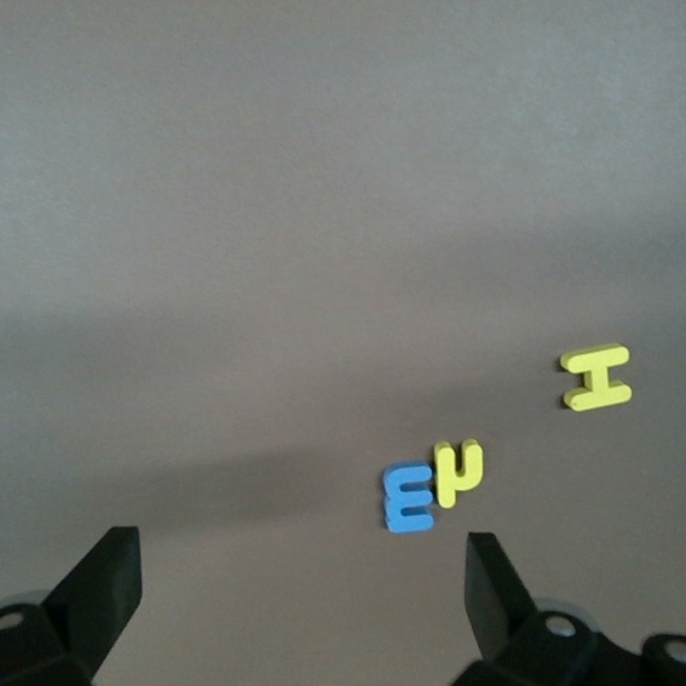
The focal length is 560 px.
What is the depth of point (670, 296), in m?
0.277
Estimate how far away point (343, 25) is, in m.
0.239
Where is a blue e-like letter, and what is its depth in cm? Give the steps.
Location: (409, 496)
Edge pixels: (407, 462), (409, 532)
Size in the image = √((409 − 407)² + (532 − 462)²) = 70 px
Physical size ≈ 3.8 cm
Depth = focal length × physical size / size in the image = 560 × 3.8 / 70 = 30.4 cm
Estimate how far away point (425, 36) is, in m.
0.242
